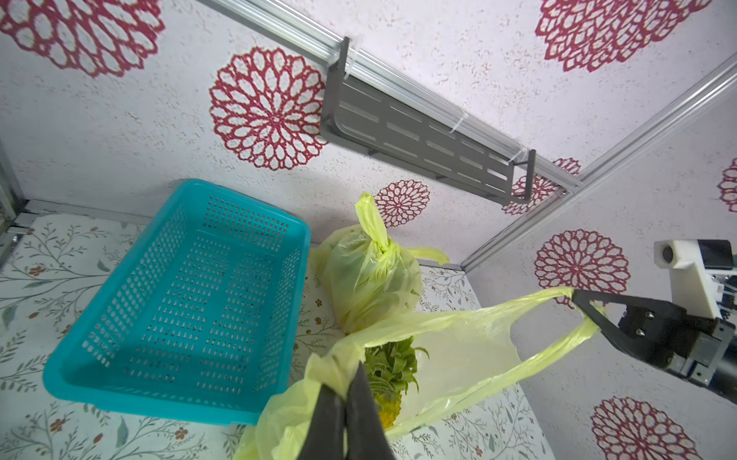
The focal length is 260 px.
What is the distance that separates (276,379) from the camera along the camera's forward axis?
0.371 meters

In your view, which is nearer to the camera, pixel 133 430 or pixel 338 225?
pixel 133 430

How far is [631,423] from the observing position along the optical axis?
595 mm

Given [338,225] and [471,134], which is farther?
[338,225]

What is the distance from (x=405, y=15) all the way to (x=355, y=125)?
159mm

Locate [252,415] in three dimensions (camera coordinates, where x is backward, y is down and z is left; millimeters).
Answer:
(-325, 222, 124)

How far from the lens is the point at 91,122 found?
382 mm

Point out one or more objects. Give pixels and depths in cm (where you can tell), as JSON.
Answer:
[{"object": "pineapple", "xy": [392, 372]}, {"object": "teal basket", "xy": [179, 303], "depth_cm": 44.9}]

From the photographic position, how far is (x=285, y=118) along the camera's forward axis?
0.435 meters

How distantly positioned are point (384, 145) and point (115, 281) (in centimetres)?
39.7

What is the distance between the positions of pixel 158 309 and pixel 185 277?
66 millimetres

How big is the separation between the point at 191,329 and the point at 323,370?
1.480 ft

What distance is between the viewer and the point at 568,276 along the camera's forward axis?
73.6 cm

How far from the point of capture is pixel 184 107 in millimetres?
392

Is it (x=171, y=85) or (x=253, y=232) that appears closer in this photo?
(x=171, y=85)

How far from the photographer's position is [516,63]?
1.462 feet

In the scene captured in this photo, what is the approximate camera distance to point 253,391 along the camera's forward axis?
42.1 centimetres

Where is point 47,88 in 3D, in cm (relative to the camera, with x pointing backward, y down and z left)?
(-34.1, -17.5, 40.4)
